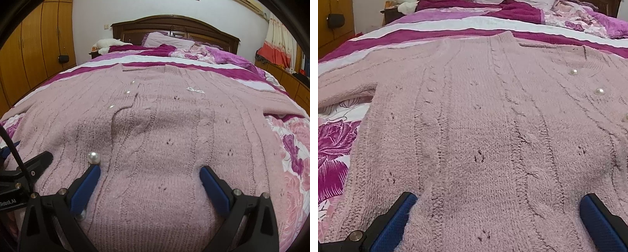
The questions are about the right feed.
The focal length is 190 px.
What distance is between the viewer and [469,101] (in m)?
0.160

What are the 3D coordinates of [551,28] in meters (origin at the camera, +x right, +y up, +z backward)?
(0.258, 0.347, -0.573)

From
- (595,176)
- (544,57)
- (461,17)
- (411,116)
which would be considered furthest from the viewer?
(461,17)

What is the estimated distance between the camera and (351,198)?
91 millimetres

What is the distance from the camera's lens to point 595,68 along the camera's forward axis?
26.5cm

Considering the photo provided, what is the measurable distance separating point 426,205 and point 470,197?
24 millimetres

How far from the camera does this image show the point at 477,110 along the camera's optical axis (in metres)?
0.147

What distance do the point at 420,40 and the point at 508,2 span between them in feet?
4.001

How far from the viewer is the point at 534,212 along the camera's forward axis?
8.9 cm

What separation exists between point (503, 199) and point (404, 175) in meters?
0.060

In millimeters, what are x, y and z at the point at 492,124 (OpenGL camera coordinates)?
(14, 1, -134)

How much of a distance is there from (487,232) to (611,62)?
38.0 cm

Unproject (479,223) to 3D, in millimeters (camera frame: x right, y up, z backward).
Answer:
(2, -48, -87)

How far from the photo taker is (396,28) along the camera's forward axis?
25.32 inches

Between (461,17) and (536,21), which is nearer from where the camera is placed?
(536,21)

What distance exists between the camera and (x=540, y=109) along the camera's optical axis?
0.150 metres

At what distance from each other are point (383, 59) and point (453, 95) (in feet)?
0.601

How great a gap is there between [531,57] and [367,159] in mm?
267

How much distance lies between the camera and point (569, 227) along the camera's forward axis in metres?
0.081

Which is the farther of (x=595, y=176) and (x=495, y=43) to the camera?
(x=495, y=43)

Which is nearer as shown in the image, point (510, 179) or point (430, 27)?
point (510, 179)

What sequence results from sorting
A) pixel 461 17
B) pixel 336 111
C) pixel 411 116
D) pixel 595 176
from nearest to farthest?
pixel 595 176
pixel 411 116
pixel 336 111
pixel 461 17

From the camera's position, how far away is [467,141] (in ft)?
0.406
